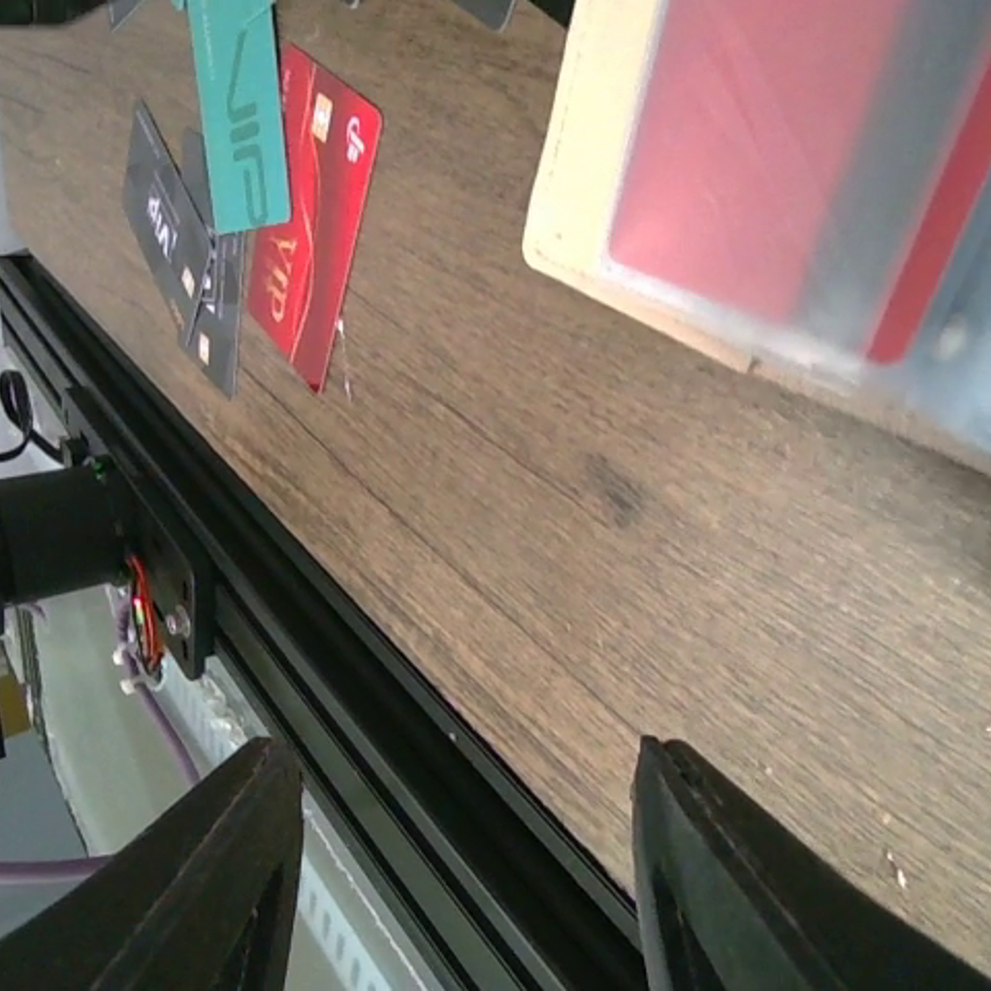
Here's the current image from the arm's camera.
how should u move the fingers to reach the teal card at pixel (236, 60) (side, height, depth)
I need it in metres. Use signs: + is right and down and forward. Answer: (-0.072, -0.089, 0.210)
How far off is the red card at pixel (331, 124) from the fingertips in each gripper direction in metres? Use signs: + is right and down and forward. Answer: (-0.037, -0.070, 0.165)
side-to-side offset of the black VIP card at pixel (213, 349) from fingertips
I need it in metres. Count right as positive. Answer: -0.097
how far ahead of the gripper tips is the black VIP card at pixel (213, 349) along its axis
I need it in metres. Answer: 0.230
